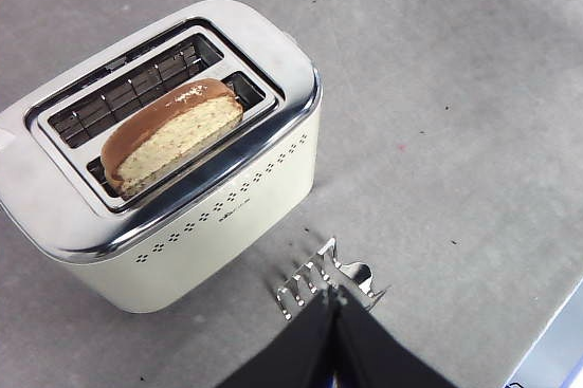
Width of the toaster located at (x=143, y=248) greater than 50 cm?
No

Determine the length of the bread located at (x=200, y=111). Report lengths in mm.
100 mm end to end.

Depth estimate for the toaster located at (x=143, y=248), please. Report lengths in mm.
Looks like 349 mm.

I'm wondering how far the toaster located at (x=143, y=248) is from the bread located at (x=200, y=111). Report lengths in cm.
They're about 11 cm apart.

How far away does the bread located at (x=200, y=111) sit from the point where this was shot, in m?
Around 0.33 m.

